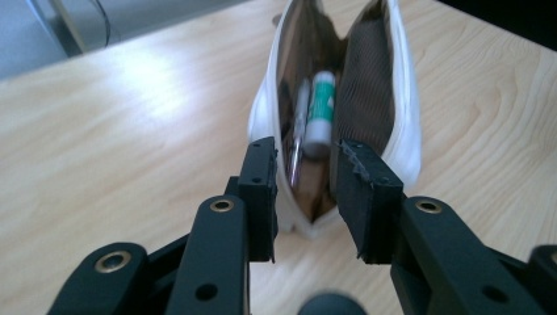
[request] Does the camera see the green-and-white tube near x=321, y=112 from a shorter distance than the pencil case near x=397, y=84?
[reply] no
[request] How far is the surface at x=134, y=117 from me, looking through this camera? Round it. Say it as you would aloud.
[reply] twenty-nine centimetres
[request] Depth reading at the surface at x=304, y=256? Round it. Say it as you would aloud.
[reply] twenty-one centimetres
